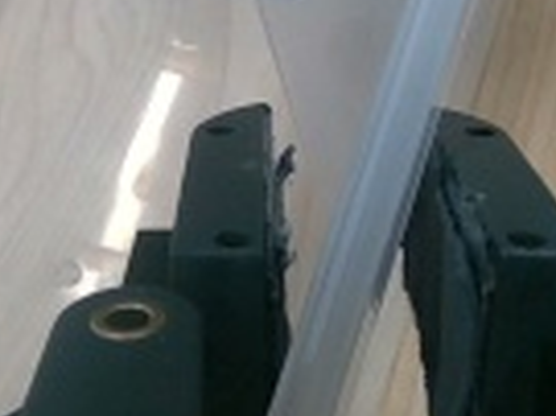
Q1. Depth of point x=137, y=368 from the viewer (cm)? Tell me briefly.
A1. Seen from the camera, point x=137, y=368 lies at a depth of 7.1 centimetres.

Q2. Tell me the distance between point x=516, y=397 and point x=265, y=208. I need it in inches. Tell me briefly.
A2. Taking depth into account, point x=516, y=397 and point x=265, y=208 are 1.2 inches apart.

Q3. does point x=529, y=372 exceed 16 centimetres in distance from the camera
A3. no

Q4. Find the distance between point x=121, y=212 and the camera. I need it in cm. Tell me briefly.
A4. The estimated depth of point x=121, y=212 from the camera is 19.4 centimetres.

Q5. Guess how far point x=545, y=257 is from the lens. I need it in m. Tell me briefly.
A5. The camera is separated from point x=545, y=257 by 0.078 metres.

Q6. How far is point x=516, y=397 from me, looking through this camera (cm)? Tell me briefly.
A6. The distance from the camera to point x=516, y=397 is 8.1 centimetres.

